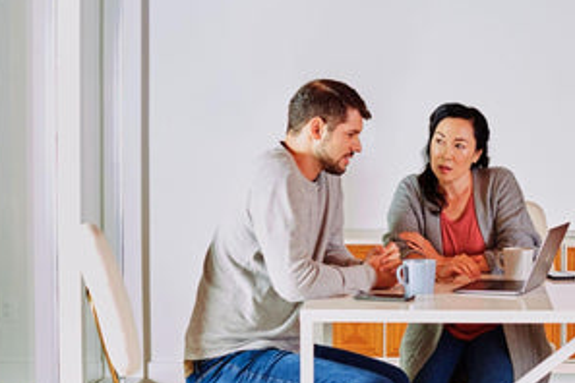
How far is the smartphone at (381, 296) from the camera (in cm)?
289.5
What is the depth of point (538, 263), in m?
3.037
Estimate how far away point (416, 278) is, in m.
2.918
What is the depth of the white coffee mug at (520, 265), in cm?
322.1
